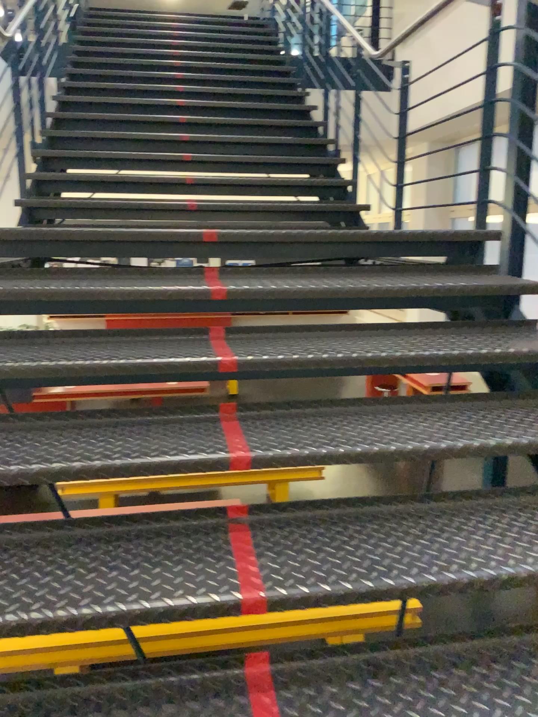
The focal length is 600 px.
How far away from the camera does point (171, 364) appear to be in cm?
165

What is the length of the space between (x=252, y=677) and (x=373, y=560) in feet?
1.11

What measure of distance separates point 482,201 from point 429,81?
0.87 m

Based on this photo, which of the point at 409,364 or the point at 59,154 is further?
the point at 59,154

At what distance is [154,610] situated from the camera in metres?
1.11

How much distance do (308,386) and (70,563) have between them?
0.86 meters

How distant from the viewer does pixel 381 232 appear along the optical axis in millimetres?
2473

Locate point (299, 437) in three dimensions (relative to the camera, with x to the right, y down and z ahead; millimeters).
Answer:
(82, 220, 1519)

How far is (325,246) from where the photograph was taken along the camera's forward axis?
237 centimetres

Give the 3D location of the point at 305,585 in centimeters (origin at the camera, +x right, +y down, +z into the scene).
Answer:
(7, 46, 117)

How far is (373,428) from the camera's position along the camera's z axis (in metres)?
1.57

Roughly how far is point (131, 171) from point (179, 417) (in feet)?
9.49

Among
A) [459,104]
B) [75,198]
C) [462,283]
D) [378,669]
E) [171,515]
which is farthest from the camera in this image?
[75,198]

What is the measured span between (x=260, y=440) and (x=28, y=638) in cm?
67

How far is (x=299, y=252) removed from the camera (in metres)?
2.33

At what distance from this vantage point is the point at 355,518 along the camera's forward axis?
4.72ft

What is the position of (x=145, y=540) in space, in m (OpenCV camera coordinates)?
(-0.27, 0.42, 1.32)

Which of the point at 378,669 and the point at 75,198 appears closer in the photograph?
the point at 378,669

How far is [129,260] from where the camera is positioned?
85.0 inches

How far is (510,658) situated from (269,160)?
3.81 m

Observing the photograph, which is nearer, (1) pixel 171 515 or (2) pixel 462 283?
(1) pixel 171 515

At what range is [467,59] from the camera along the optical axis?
8.50ft

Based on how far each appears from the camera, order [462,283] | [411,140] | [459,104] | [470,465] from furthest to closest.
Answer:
[411,140] > [459,104] > [462,283] > [470,465]
